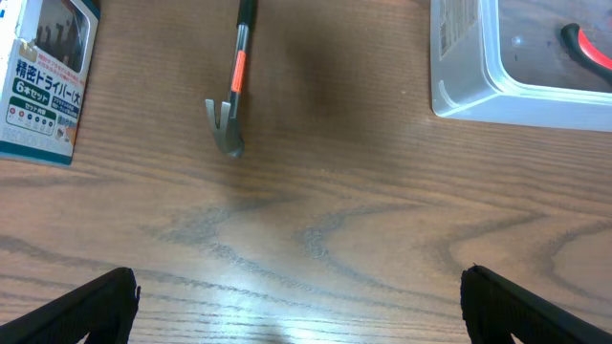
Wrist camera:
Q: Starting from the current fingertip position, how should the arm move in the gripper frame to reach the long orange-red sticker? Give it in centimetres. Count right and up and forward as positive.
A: (-5.2, 3.7, 17.5)
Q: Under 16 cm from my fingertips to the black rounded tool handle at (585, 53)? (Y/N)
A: N
